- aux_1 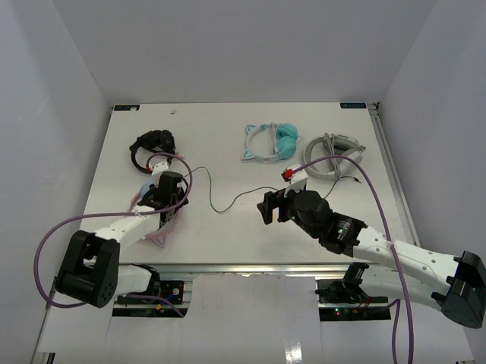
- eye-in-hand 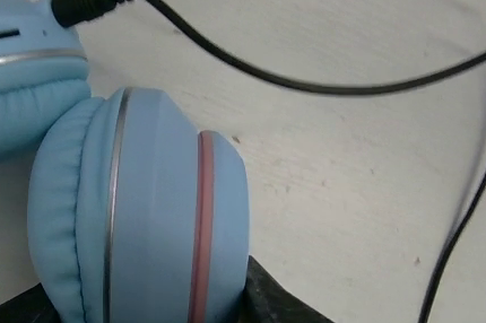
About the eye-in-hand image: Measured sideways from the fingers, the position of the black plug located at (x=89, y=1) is 17 mm to the left.
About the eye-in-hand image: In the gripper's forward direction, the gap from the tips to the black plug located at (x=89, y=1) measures 26 mm.
